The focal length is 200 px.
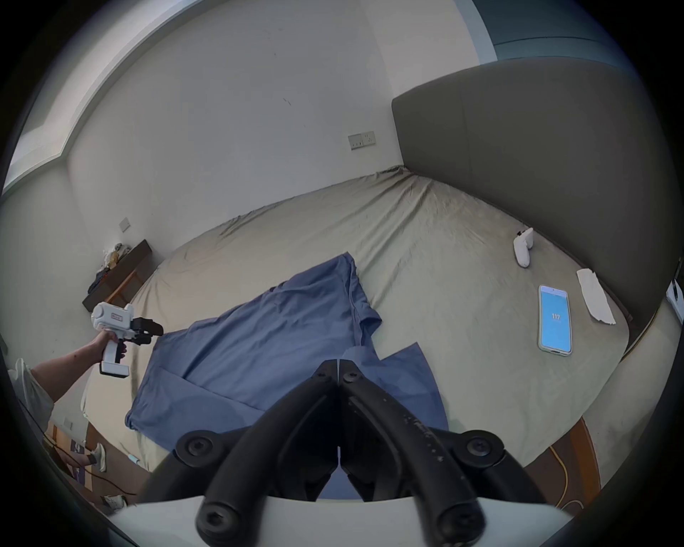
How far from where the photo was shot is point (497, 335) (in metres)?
0.253

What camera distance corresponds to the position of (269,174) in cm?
120.0

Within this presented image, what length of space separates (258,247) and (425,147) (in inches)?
36.58

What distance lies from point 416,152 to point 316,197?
0.639m

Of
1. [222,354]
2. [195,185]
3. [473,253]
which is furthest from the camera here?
[195,185]

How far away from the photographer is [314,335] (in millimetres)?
353

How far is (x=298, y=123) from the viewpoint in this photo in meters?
1.029

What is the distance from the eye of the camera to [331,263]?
47.0cm

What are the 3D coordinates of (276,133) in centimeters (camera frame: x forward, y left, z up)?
(104.5, 41.8, 90.1)

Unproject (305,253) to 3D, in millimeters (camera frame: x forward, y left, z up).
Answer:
(617, 114, 65)

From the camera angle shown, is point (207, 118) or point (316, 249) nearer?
point (316, 249)

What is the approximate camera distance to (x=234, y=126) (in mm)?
962

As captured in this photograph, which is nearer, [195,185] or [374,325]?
[374,325]

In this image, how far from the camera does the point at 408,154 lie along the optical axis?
1.067m

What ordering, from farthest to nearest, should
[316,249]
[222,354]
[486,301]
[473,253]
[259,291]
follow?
[316,249] → [259,291] → [473,253] → [222,354] → [486,301]

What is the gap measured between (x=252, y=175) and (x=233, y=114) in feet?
1.519

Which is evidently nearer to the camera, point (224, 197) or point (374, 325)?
point (374, 325)

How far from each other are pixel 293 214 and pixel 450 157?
78.0cm

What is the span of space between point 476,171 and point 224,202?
1.509 meters

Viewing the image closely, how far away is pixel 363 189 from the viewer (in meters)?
1.015

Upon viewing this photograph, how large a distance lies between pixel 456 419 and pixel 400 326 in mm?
179

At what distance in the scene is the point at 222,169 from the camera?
3.654 feet

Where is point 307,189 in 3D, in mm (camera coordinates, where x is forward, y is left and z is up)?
(1298, 237, 579)
